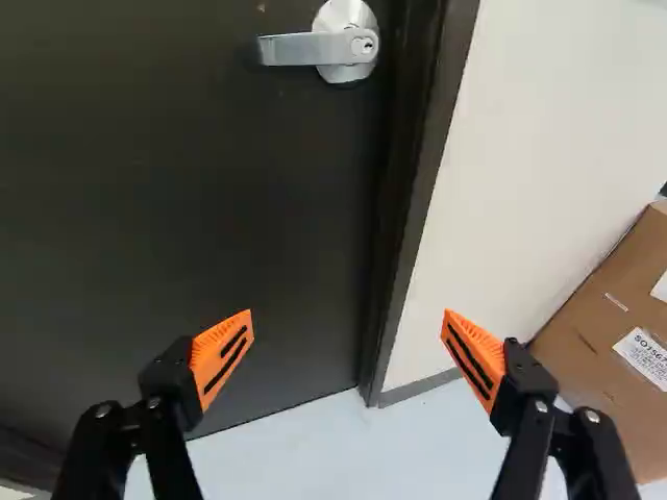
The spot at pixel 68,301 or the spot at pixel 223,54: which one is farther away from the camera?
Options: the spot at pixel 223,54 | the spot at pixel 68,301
the spot at pixel 68,301
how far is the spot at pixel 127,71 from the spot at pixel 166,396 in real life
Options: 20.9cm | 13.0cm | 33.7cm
33.7cm
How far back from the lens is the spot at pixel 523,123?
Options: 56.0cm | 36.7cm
36.7cm
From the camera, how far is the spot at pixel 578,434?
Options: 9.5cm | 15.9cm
9.5cm
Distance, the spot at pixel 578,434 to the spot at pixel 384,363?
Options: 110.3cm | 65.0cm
65.0cm
